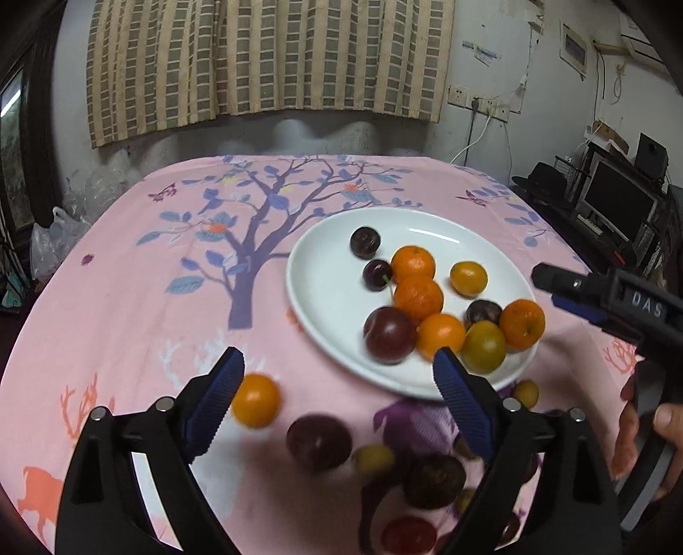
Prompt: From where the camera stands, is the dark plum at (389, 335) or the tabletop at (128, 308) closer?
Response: The dark plum.

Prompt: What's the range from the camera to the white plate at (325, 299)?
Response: 24.0 centimeters.

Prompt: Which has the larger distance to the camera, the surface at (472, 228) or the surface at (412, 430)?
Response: The surface at (472, 228).

